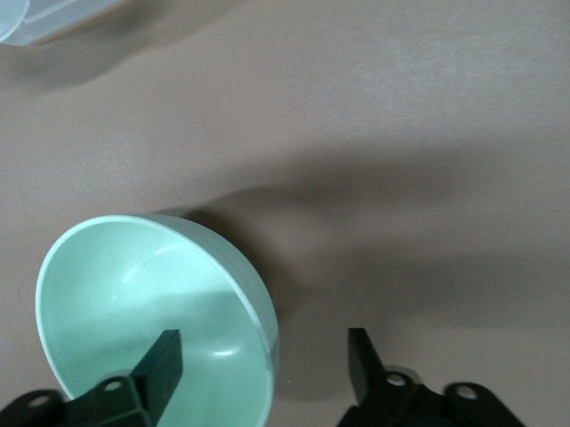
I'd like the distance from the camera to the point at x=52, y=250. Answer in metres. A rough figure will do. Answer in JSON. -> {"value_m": 0.17}
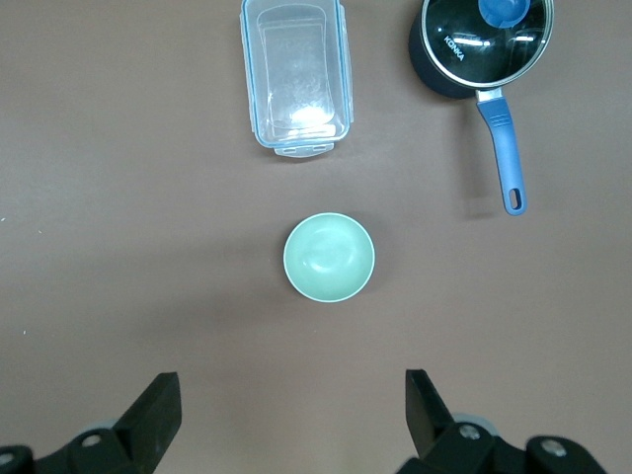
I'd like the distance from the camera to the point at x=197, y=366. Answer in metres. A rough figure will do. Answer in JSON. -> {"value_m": 0.63}
